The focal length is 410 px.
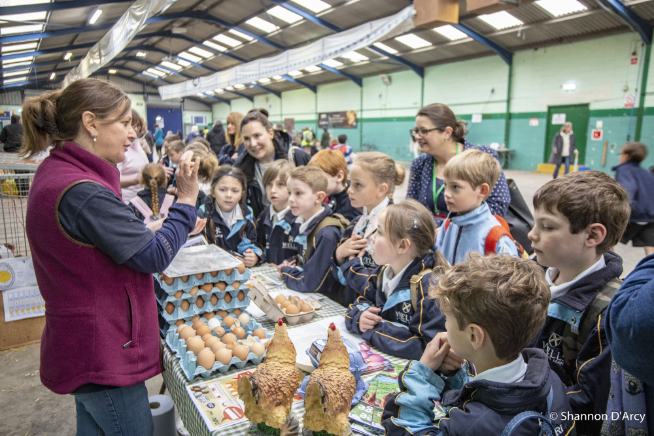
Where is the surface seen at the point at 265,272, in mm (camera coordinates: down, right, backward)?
(370, -411, -2756)

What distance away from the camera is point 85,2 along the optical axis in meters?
7.51

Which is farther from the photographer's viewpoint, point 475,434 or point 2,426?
point 2,426

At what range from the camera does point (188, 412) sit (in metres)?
1.42

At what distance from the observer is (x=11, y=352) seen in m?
3.38

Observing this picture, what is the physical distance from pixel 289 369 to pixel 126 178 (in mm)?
3559

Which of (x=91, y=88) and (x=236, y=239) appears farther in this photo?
(x=236, y=239)

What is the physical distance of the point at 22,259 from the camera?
3.25 m

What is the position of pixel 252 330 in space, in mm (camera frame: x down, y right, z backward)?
(492, -328, -1793)

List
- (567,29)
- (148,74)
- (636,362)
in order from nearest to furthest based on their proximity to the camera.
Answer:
(636,362) < (567,29) < (148,74)

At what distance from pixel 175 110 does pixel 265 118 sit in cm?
2902

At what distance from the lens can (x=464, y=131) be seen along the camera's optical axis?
9.70ft

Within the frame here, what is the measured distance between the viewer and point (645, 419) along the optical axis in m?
0.96

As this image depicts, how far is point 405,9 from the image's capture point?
5.57 metres

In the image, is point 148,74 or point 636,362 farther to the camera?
point 148,74

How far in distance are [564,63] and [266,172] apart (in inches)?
486

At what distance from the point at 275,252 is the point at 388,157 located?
105 cm

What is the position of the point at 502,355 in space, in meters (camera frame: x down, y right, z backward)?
(0.34, 0.44, -1.02)

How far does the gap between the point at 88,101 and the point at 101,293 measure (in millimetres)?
612

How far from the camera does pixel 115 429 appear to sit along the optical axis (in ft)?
4.59

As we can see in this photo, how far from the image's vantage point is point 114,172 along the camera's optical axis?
138 cm

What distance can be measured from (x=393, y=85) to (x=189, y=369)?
1766 centimetres

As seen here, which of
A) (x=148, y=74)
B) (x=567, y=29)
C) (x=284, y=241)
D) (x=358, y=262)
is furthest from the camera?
(x=148, y=74)
